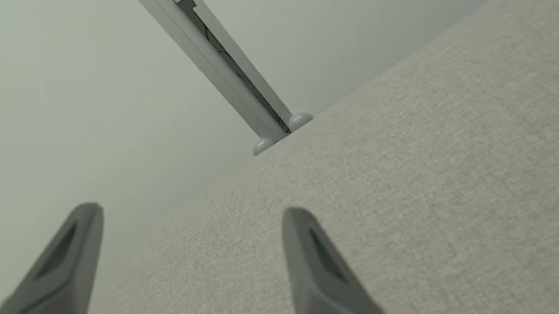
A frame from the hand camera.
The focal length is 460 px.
true distance the spot at <520, 134> to the spot at <158, 56>: 20.3 inches
the spot at <19, 42> depth from viewpoint: 24.6 inches
farther target (the spot at <158, 56>, the spot at <520, 134>): The spot at <158, 56>
Distance (the spot at <19, 42>, the spot at <356, 185>): 22.2 inches
